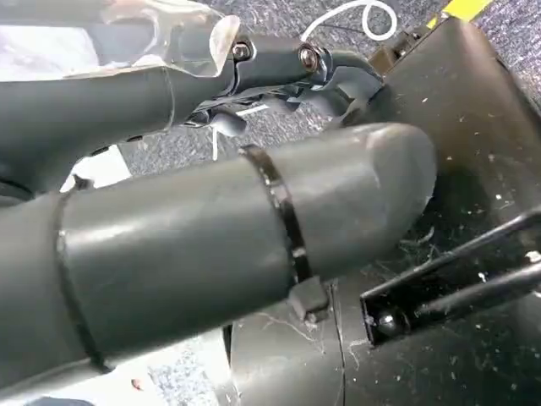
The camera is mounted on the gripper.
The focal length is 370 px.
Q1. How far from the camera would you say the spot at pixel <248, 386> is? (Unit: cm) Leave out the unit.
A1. 10.9

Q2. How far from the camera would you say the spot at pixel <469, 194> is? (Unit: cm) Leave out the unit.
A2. 7.4

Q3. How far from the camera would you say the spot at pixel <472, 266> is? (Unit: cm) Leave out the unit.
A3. 7.4

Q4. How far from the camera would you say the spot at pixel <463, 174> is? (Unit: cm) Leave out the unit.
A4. 7.7

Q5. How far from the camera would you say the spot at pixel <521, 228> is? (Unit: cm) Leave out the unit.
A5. 6.5

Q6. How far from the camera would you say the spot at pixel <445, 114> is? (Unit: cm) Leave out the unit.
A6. 9.2

